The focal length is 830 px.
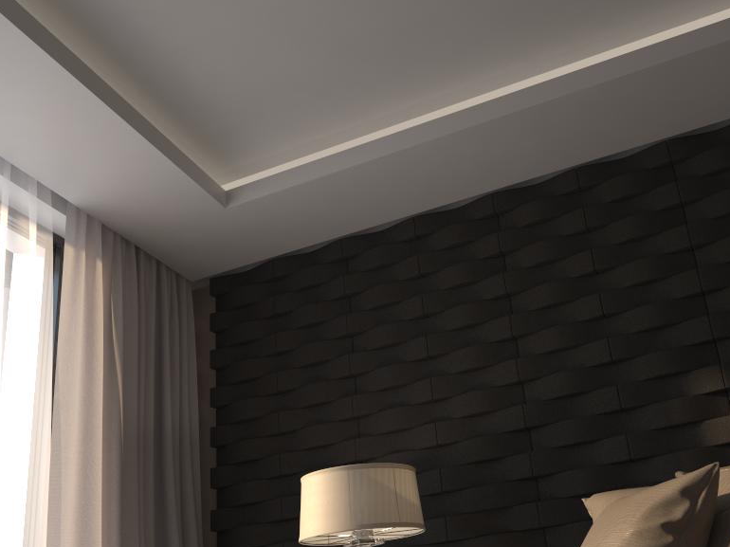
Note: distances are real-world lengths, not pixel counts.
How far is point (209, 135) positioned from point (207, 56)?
1.70 ft

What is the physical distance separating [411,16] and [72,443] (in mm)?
2085

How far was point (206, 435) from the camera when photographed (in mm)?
4260

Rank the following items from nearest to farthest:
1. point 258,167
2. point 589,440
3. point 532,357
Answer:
point 589,440 < point 532,357 < point 258,167

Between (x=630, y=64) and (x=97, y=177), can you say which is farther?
(x=97, y=177)

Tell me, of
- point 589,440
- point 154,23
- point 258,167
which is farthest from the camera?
point 258,167

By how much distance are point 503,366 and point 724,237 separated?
1.04 metres

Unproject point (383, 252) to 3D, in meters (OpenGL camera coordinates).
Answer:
(0.09, 0.10, -3.98)

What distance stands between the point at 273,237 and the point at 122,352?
883 millimetres

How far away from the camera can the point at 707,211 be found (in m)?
3.30

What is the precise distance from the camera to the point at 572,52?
3.20m

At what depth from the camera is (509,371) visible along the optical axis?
137 inches

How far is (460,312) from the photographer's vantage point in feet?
12.1

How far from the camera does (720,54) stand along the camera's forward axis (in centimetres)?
296

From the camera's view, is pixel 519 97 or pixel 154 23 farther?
pixel 519 97

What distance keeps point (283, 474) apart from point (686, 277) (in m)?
1.99

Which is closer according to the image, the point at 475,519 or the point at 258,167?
the point at 475,519

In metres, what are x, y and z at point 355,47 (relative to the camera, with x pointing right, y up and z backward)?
(-0.03, 0.83, -3.11)

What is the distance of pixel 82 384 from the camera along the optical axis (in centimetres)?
352

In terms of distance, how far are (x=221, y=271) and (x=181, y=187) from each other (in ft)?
2.92

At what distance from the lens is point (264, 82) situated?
10.7 feet

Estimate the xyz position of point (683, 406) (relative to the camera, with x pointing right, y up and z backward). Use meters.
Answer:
(1.21, -0.51, -3.09)

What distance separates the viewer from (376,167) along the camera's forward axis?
3551 millimetres
